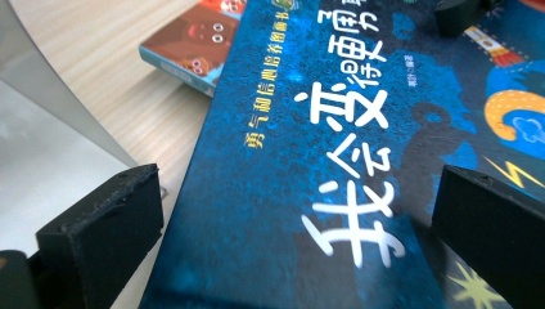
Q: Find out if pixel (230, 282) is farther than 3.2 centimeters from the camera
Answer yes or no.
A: yes
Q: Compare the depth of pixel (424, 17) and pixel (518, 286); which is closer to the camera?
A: pixel (518, 286)
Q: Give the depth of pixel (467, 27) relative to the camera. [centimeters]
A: 14.4
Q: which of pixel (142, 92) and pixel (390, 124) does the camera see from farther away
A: pixel (142, 92)
